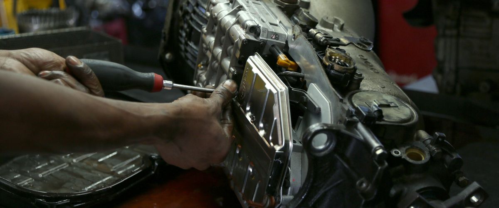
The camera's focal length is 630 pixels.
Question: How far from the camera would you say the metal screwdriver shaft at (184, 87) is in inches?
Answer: Around 33.0 inches

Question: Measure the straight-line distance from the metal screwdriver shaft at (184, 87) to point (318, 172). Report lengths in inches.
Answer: Around 9.1 inches

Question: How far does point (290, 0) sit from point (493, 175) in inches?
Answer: Around 17.3 inches

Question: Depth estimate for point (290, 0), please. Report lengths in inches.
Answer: Around 37.4 inches

